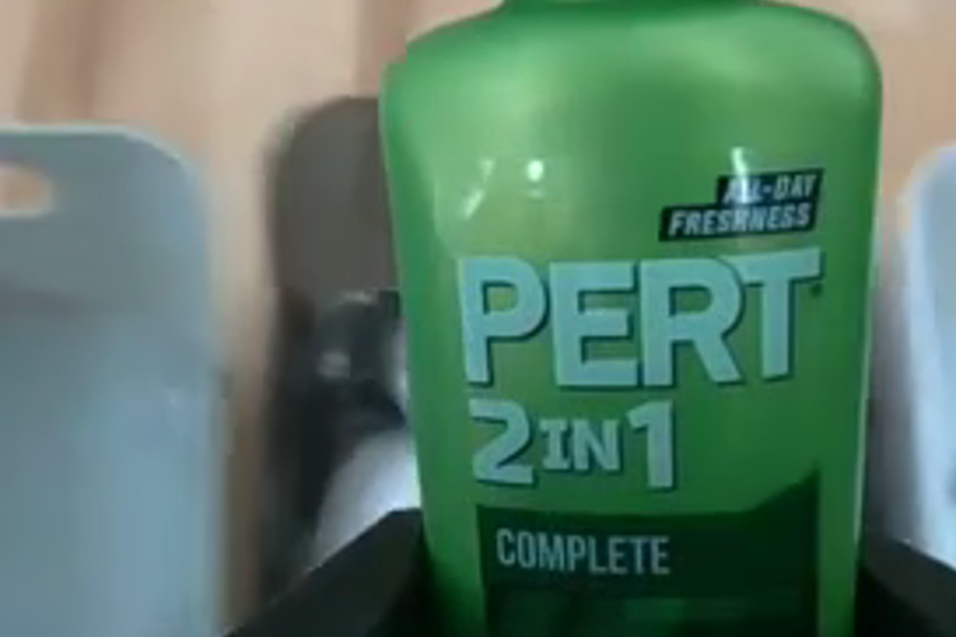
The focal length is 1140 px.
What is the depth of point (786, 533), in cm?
8.4
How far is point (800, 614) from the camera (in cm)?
8.6
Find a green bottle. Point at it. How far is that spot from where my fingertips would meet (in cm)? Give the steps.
Where the fingertips would meet: pixel (633, 566), depth ≈ 11.0 cm
Green bottle: pixel (632, 124), depth ≈ 7.5 cm
Forward = object depth − fingertip depth = 7.5 − 11.0 = -3.5 cm
Right of the fingertips ≈ -0.3 cm
Down from the fingertips ≈ -3.5 cm
Distance = √(forward² + right² + down²) = √((-3.5)² + (-0.3)² + (-3.5)²) = 5.0 cm
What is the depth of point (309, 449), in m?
0.299
